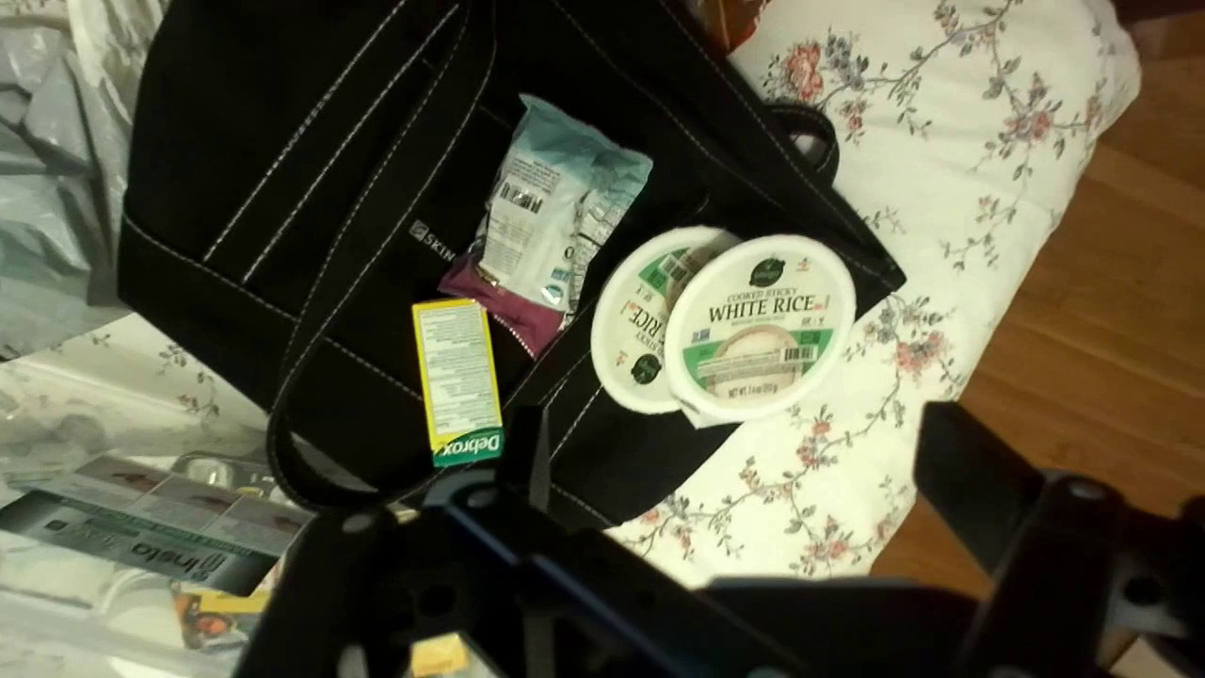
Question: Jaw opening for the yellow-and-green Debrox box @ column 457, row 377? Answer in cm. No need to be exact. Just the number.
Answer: 5

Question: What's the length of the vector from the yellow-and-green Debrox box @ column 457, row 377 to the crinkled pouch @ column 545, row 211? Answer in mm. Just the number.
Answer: 121

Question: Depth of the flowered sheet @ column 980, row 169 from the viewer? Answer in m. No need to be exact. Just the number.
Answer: 0.48

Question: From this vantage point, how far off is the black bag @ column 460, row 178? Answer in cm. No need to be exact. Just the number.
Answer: 45

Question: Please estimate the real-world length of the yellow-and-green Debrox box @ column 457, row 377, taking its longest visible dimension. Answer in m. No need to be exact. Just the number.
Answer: 0.10

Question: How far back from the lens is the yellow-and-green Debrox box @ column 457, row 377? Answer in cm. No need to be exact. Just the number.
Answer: 44

